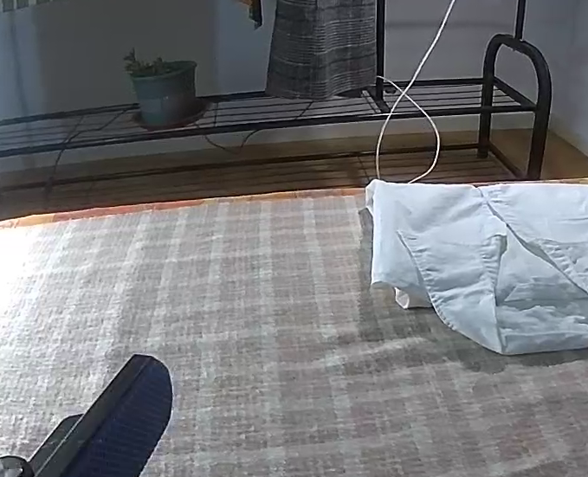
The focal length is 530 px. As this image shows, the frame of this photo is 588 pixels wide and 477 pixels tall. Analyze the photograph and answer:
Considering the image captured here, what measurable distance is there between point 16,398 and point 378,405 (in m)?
0.291

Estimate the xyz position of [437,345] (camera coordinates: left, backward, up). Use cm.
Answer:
(-11.2, -41.0, -8.7)

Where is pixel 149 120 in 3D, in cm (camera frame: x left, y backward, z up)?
(34.6, -121.1, 26.9)

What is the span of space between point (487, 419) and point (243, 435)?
0.168m

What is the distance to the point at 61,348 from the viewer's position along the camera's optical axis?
0.432 metres

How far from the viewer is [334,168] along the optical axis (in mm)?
1471

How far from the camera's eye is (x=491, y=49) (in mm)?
1316

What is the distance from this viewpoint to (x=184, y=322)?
0.452 metres

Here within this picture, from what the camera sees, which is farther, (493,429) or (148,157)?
(148,157)

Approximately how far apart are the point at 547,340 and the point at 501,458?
0.393ft

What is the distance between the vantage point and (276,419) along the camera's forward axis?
0.358 metres

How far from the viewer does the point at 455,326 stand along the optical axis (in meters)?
0.411

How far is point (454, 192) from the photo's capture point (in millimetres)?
562

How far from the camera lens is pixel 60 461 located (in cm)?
7.9

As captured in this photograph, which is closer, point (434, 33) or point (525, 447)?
point (525, 447)

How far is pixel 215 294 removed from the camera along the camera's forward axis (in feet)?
1.584

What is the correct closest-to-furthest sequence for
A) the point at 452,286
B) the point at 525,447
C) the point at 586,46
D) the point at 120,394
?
1. the point at 120,394
2. the point at 525,447
3. the point at 452,286
4. the point at 586,46

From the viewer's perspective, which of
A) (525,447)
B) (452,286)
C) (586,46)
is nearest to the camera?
(525,447)

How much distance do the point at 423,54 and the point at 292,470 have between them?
1.417m

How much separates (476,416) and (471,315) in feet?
0.292

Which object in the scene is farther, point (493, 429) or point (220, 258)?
point (220, 258)

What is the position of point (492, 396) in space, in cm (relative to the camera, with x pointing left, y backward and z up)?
(-14.1, -36.1, -11.8)

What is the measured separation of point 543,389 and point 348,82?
2.553 ft
